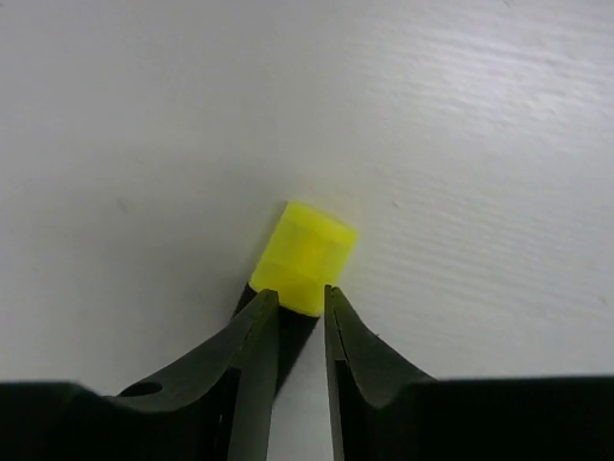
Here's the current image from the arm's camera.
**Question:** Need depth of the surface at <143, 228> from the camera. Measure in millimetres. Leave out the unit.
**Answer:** 170

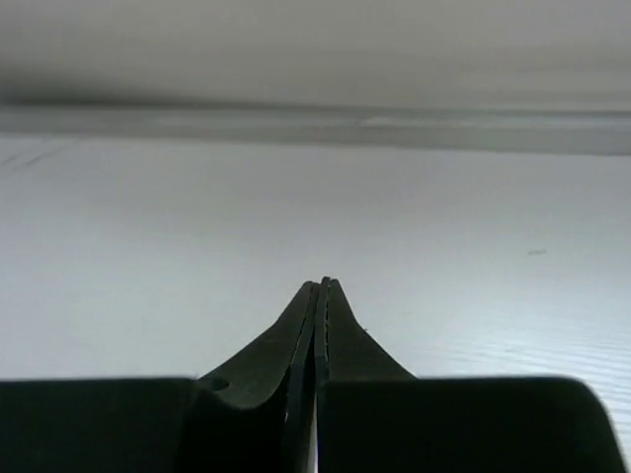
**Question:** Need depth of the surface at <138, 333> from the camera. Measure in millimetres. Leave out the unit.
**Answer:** 394

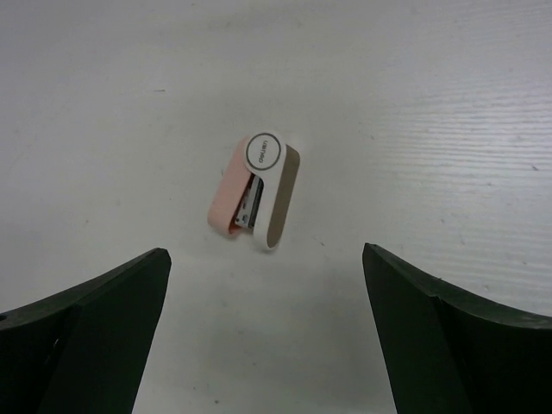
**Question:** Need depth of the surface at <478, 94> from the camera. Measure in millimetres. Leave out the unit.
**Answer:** 178

